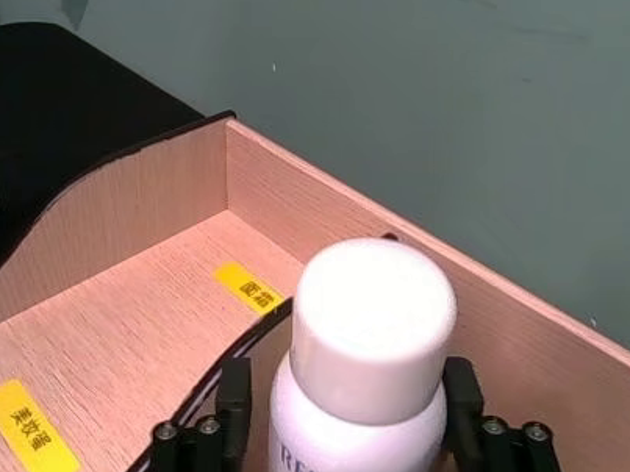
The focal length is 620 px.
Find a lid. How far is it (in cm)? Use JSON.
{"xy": [375, 307], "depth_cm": 12.4}
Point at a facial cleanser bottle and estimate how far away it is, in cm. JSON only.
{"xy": [358, 408], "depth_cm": 12.4}
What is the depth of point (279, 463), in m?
0.143
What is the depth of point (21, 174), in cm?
48.6
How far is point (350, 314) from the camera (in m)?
0.122
